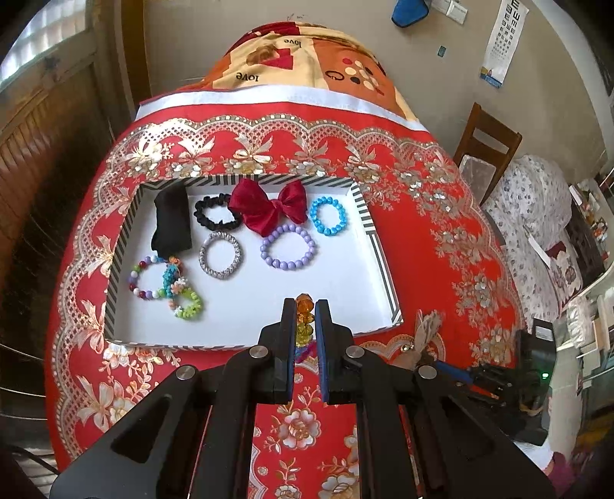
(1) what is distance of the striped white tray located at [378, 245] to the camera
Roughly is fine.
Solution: 292 mm from the camera.
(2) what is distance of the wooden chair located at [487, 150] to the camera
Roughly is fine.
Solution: 784 mm from the camera.
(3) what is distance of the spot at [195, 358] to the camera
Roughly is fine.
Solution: 218 mm from the camera.
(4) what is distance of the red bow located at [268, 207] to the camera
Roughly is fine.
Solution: 307 mm from the camera.
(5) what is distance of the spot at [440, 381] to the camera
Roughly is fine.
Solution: 60 mm from the camera.
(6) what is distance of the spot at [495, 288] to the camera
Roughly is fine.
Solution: 343 mm from the camera.
